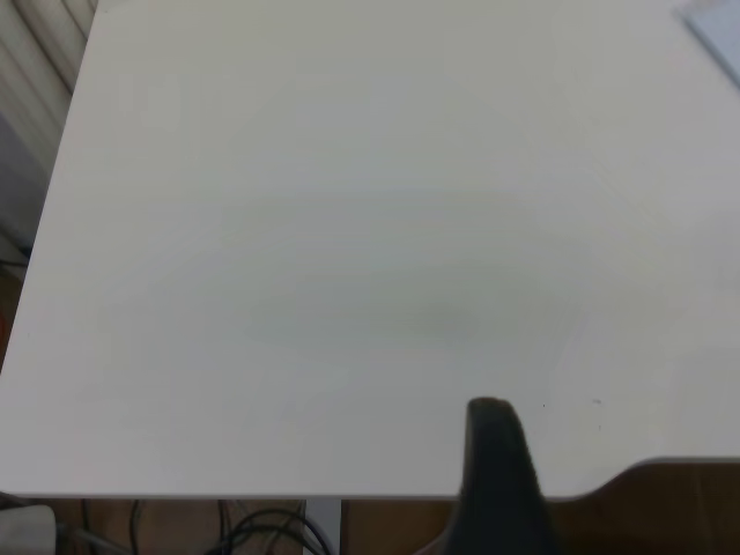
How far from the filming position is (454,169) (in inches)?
21.92

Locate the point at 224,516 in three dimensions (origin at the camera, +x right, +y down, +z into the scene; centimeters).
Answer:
(-33.7, 50.9, 157.3)

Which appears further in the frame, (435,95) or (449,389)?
(435,95)

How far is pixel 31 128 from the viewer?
632 millimetres

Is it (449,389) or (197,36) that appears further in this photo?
(197,36)

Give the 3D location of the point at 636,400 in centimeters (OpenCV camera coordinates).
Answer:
(17.1, 7.6, 47.2)

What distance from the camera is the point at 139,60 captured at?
63.0cm

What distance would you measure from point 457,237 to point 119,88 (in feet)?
1.070

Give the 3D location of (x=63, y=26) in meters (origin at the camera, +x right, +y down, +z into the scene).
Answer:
(-0.280, -0.232, 0.636)

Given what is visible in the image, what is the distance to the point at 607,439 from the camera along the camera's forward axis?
0.464 meters

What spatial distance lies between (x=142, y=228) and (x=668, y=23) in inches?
18.19

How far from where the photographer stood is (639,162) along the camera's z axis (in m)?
0.544

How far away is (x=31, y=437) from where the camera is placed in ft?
1.636

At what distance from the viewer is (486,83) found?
587mm

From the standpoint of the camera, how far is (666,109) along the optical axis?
561 millimetres

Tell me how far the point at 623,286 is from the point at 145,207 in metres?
0.370

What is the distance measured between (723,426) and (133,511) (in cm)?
143.3

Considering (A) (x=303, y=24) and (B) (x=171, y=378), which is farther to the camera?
(A) (x=303, y=24)

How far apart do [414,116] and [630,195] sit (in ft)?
0.593

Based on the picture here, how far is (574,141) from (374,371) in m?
0.241

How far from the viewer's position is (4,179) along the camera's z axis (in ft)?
2.113
